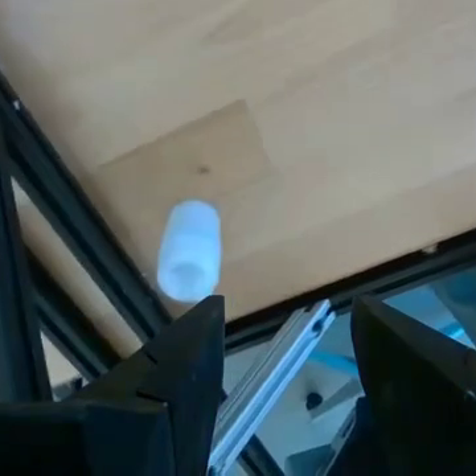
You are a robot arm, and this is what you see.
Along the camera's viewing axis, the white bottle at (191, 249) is 222 mm out.
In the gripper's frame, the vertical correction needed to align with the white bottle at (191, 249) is 24 mm down.
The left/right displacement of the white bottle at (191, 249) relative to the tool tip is 39 mm left.
